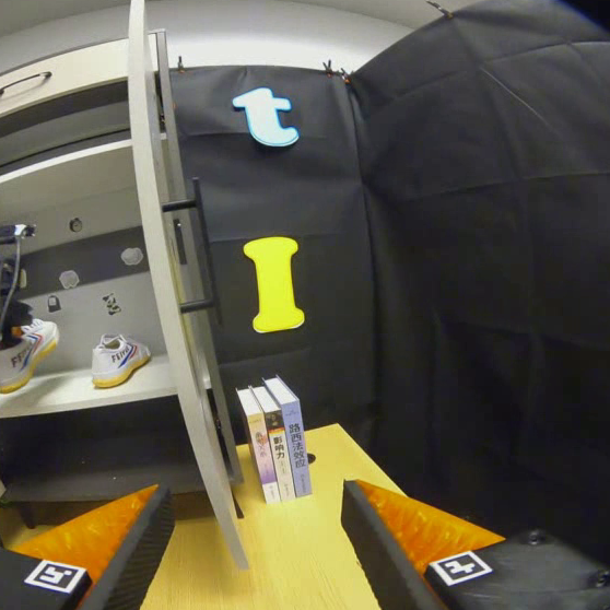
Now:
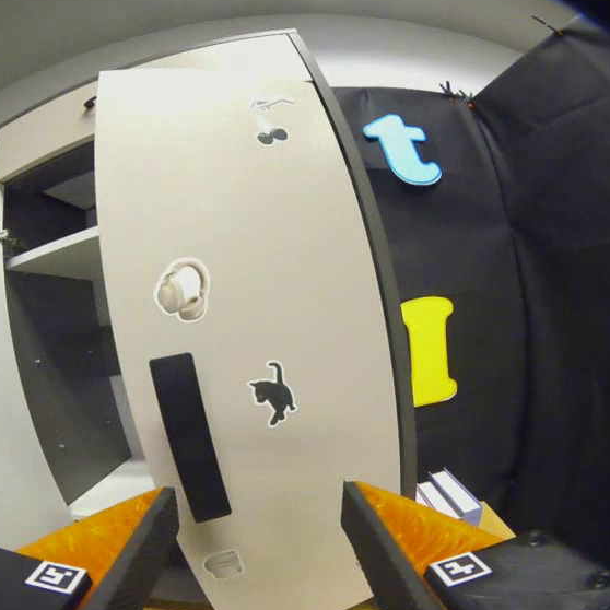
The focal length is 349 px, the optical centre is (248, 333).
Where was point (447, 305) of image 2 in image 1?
[292, 244]
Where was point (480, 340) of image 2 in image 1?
[326, 275]
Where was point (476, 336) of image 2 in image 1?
[322, 271]
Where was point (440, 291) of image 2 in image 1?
[284, 232]
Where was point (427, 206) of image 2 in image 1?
[281, 163]
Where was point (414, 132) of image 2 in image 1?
[281, 103]
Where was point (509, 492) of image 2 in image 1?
[377, 424]
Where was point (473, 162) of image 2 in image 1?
[336, 127]
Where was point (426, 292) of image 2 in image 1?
[271, 233]
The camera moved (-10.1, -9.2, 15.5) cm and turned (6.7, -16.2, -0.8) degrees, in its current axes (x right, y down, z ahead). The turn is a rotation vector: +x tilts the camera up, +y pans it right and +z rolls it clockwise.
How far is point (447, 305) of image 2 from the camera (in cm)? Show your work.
Match in image 1: (292, 244)
Lens distortion: too large to triangulate
Depth ~ 77.8 cm
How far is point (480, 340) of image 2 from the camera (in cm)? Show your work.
Match in image 1: (326, 275)
Lens distortion: too large to triangulate
Depth ~ 77.5 cm
